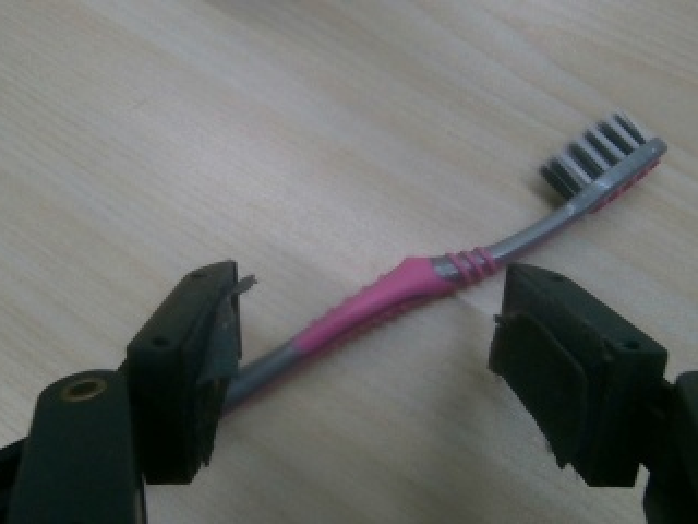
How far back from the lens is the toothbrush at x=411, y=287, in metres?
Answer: Depth: 0.11 m.
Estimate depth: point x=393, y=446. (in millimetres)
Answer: Looks like 116 mm.
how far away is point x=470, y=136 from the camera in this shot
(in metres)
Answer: 0.14 m from the camera.
